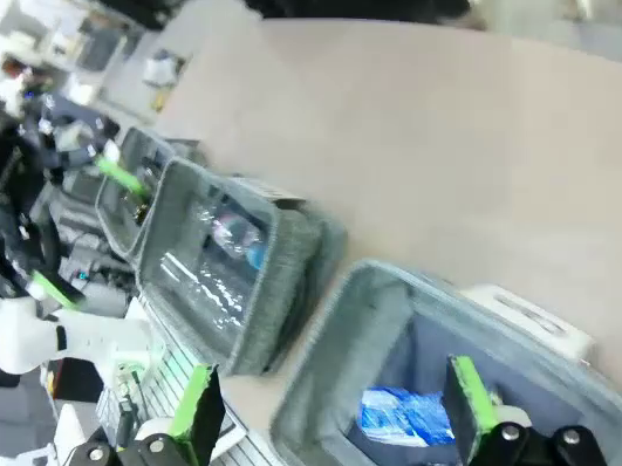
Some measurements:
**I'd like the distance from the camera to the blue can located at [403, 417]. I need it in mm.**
Maybe 354 mm.

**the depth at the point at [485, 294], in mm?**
Estimated at 348 mm.

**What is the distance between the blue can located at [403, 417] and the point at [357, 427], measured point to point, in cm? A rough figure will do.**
Around 9 cm, point to point.

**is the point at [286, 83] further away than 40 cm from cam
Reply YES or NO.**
YES

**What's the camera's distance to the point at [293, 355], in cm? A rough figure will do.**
It's 52 cm away.

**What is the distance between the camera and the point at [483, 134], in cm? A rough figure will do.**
43 cm from the camera.

